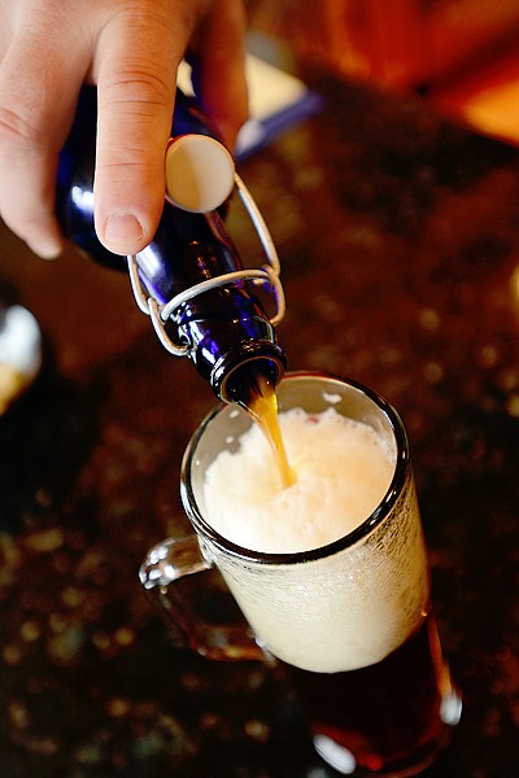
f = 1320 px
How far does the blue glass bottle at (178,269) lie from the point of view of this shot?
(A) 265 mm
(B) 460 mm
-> B
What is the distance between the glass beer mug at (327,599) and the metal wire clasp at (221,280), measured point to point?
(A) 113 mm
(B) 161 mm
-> A
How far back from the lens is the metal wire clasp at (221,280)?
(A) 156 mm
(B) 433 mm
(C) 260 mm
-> B
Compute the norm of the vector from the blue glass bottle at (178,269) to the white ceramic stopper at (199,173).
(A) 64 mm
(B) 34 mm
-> B
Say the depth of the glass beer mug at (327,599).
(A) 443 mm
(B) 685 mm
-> A
